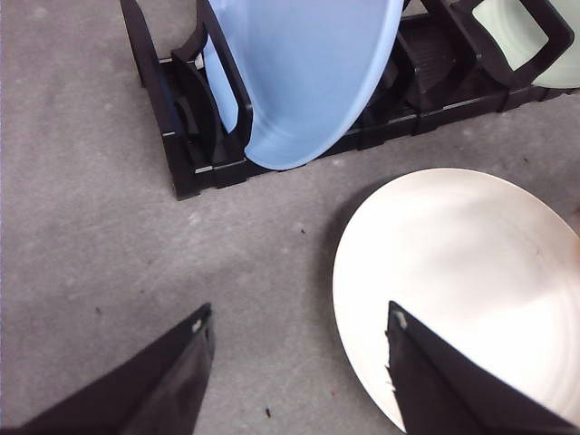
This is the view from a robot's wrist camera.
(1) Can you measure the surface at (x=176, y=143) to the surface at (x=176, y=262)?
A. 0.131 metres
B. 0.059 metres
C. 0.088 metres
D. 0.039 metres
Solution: C
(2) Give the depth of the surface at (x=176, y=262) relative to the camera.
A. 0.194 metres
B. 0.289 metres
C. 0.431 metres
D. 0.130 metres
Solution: B
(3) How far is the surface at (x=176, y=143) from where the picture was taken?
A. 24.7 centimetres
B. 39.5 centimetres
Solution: A
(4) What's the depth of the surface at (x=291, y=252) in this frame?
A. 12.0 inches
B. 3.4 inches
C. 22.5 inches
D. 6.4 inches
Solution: A
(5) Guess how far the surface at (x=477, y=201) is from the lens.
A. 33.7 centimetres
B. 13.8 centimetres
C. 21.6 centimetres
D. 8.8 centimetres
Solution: A
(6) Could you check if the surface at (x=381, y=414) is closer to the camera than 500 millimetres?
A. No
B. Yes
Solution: B
